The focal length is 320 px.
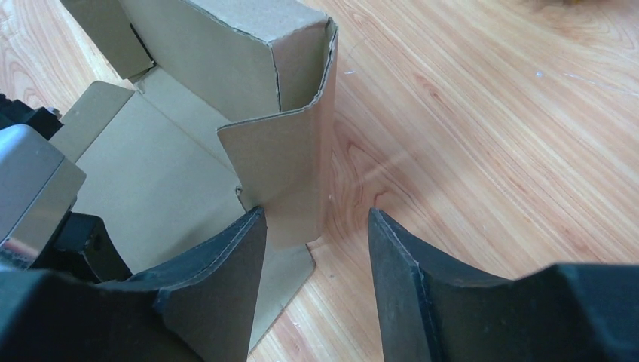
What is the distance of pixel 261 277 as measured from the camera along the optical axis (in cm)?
21.9

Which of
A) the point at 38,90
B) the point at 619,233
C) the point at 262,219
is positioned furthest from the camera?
the point at 38,90

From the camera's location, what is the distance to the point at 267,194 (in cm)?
14.2

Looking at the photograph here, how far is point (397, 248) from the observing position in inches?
3.73

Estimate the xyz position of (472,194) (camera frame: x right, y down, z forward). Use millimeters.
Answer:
(99, 9, 203)

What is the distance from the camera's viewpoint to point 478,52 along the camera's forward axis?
223 millimetres

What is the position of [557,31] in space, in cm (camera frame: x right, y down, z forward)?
(16.2, -9.9, 21.5)

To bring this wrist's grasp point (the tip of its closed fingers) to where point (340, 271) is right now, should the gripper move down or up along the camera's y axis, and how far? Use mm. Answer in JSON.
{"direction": "down", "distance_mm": 42}

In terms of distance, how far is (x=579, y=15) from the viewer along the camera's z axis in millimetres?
214

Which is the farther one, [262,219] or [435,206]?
[435,206]

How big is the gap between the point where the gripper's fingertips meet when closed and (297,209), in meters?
0.010

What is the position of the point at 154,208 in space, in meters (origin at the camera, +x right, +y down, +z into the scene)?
(-0.126, 0.023, 0.249)

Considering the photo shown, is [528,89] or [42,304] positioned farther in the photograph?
[528,89]

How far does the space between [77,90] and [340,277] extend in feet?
0.955

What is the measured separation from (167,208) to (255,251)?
0.148m

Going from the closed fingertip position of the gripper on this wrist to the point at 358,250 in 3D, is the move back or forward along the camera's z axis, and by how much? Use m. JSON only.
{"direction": "forward", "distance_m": 0.060}

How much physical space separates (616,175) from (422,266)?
7.33 inches

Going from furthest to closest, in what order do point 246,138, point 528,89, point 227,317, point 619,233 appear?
point 528,89 → point 619,233 → point 246,138 → point 227,317

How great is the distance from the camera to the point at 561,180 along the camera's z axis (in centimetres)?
19.4

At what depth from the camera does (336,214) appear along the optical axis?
0.715 feet

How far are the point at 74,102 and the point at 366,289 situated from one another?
0.993ft

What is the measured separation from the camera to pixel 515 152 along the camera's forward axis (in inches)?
7.98

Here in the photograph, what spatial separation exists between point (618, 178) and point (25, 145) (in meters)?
0.278

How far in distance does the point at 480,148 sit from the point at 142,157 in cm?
25.5

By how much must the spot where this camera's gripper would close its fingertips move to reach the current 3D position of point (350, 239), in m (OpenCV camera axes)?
(0.029, 0.022, 0.063)

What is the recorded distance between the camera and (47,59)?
0.314m

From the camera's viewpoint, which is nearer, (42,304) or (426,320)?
(42,304)
